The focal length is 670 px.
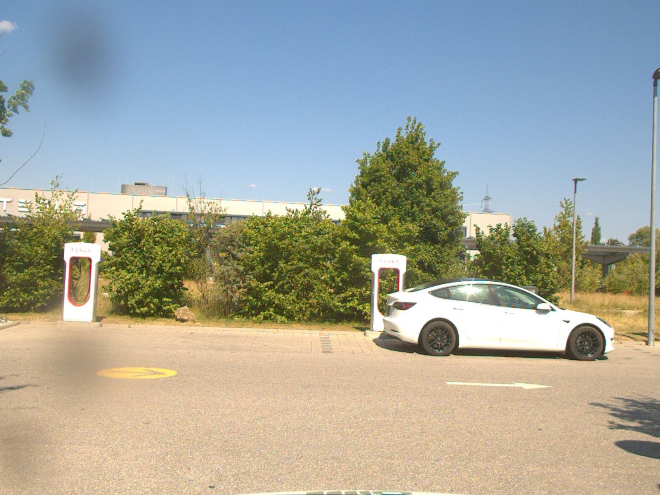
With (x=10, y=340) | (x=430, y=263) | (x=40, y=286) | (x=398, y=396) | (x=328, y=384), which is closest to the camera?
(x=398, y=396)

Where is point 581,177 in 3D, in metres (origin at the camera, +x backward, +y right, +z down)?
(-27.02, 10.17, -2.70)

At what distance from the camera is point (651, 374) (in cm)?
1066

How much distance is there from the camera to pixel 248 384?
26.9 feet

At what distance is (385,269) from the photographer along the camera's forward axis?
17610 millimetres

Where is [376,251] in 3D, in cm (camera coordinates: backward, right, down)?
(-1775, 124, 9)

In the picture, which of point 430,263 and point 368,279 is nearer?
point 368,279

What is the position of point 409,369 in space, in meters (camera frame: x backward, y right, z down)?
(-10.26, 1.22, 1.79)

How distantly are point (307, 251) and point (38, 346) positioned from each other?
24.0ft

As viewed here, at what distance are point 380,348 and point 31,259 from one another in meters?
9.72

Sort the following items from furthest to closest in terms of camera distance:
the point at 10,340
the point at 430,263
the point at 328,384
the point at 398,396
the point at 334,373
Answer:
the point at 430,263, the point at 10,340, the point at 334,373, the point at 328,384, the point at 398,396

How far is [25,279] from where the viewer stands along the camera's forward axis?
17015 mm

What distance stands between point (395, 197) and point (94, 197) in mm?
63166

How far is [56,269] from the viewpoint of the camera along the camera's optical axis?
58.2ft

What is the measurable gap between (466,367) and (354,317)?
26.6 feet

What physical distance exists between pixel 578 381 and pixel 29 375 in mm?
7384

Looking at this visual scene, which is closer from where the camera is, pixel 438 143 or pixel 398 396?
pixel 398 396

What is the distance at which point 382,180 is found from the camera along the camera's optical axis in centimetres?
2039

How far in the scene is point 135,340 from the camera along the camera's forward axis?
13.0 m

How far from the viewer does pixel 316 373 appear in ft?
30.7

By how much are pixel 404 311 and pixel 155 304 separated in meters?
7.39

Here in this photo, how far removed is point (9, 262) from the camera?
1711 centimetres

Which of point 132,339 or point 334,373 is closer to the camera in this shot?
point 334,373
